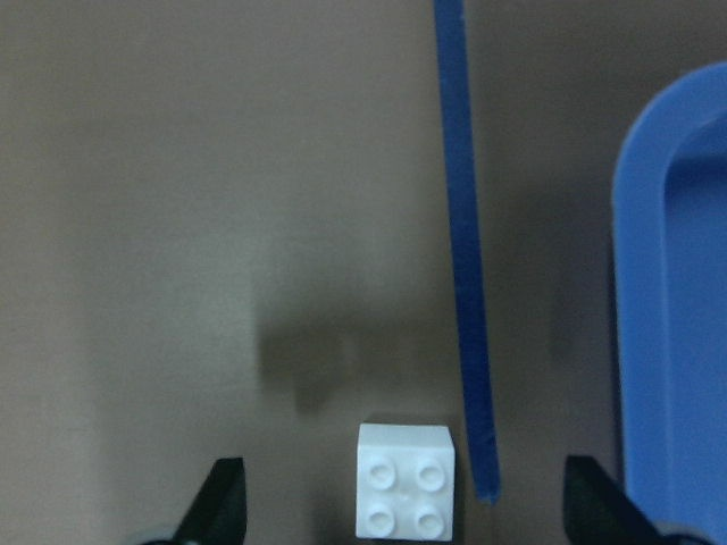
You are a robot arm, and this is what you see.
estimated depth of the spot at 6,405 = 19.3 cm.
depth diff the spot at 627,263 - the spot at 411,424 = -4.3 cm.
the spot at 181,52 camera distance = 17.8 cm.
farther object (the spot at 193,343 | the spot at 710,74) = The spot at 193,343.
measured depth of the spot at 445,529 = 17.5 cm.
